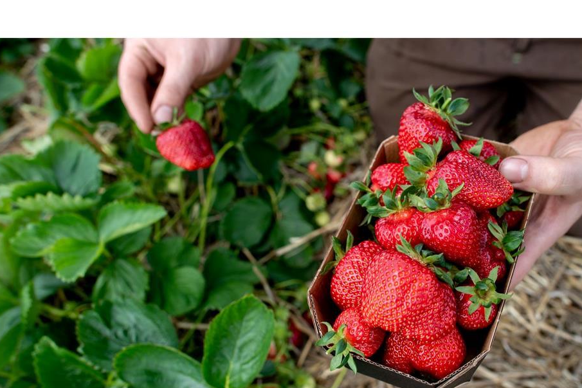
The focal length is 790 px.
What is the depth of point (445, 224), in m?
0.452
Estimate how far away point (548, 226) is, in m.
0.567
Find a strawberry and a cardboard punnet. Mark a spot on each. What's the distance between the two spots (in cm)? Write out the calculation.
Strawberry: at (458, 175), depth ≈ 46.1 cm
Cardboard punnet: at (370, 364), depth ≈ 46.7 cm
Gap in the image plane ≈ 12.3 cm
Depth gap = 46.7 - 46.1 = 0.6 cm
Straight-line distance = sqrt(gap in the image plane^2 + depth gap^2) = sqrt(12.3^2 + 0.6^2) = 12.3 cm
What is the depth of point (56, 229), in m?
0.629
